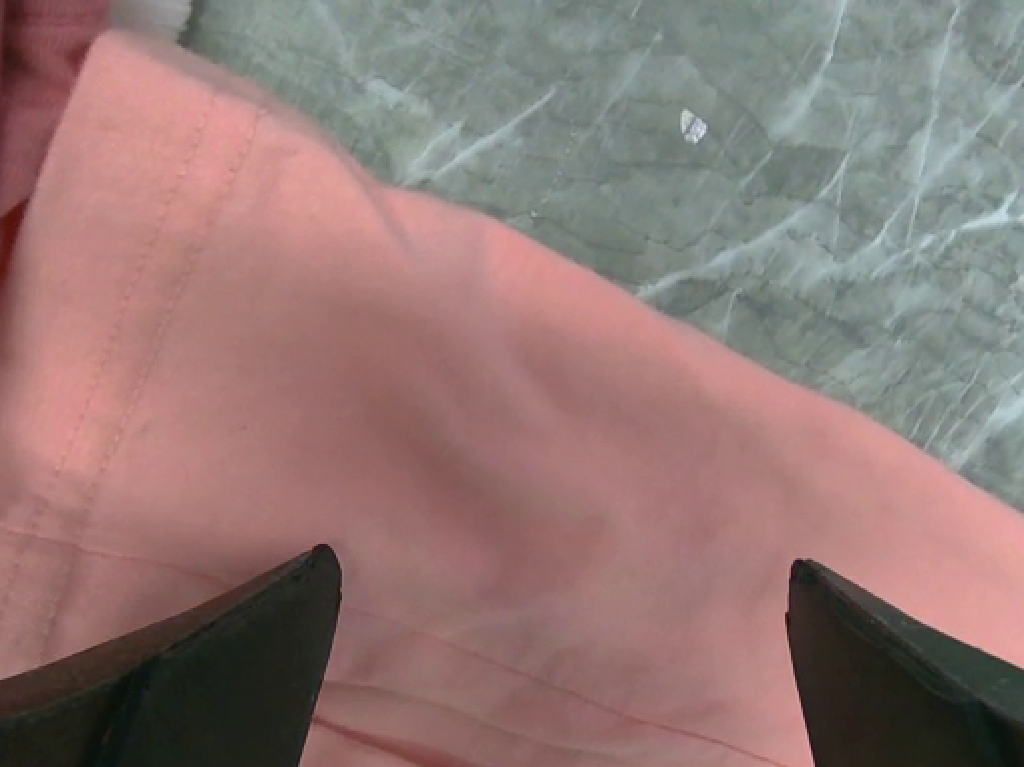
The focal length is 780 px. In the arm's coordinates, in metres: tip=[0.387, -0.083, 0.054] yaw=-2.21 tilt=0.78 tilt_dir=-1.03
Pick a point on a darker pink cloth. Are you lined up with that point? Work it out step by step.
Darker pink cloth: pixel (0, 118)
Where the gripper would land if lowered vertically: (513, 531)
Gap right in the picture ≈ -0.083 m
Gap up in the picture ≈ 0.075 m
Picture right, in the arm's axes = (cos(yaw), sin(yaw)) = (cos(-2.21), sin(-2.21)) = (-0.597, -0.803)
Picture up, in the arm's axes = (-sin(yaw), cos(yaw)) = (0.803, -0.597)
Move = gap right × picture right + gap up × picture up = -0.083 × (-0.597, -0.803) + 0.075 × (0.803, -0.597) = (0.110, 0.022) m
New position = tip + move = (0.387, -0.083) + (0.110, 0.022) = (0.497, -0.061) m
Distance to move = √(0.110² + 0.022²) = 0.112 m
Lined up (within 0.02 m)? 0.112 ≥ 0.02, so no
